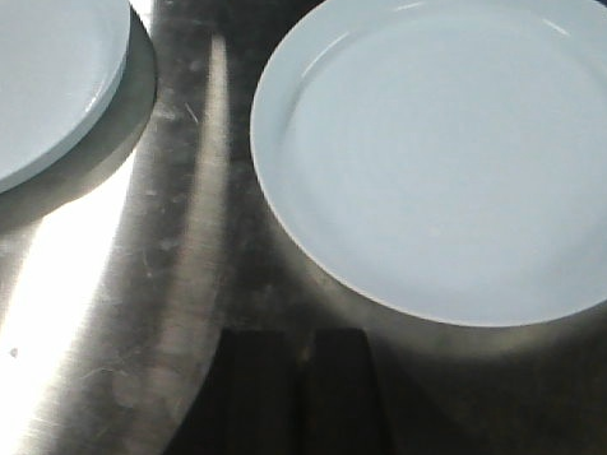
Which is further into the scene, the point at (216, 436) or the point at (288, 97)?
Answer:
Probably the point at (288, 97).
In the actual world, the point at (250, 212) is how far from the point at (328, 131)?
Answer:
About 54 millimetres apart.
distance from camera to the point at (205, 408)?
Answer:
Maybe 92 millimetres.
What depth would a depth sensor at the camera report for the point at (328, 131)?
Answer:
Close to 296 millimetres.
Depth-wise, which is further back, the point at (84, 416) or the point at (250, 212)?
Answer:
The point at (250, 212) is the more distant one.
